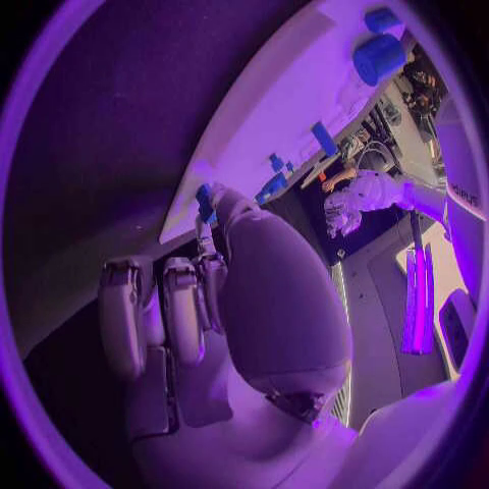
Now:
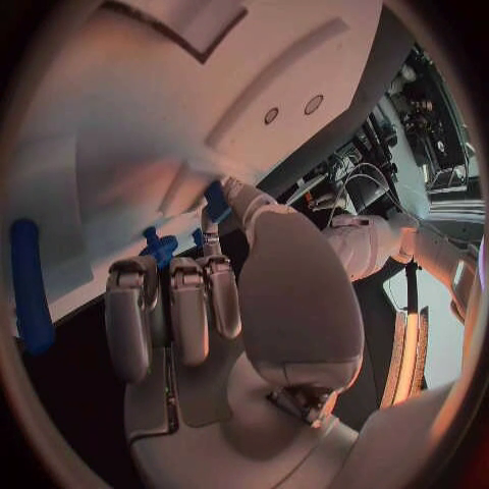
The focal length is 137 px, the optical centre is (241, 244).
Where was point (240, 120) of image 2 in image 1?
[334, 123]
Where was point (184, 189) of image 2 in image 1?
[311, 144]
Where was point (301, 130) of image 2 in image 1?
[342, 125]
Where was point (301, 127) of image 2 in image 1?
[342, 124]
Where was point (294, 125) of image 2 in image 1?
[341, 123]
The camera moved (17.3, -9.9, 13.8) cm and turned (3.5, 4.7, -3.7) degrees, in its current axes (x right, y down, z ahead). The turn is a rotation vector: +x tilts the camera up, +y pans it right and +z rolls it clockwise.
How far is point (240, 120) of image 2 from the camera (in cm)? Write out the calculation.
Match in image 1: (334, 123)
Lens distortion: too large to triangulate
Depth: about 7.4 cm
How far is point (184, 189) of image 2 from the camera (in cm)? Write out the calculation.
Match in image 1: (311, 144)
Lens distortion: too large to triangulate
Depth: about 10.2 cm
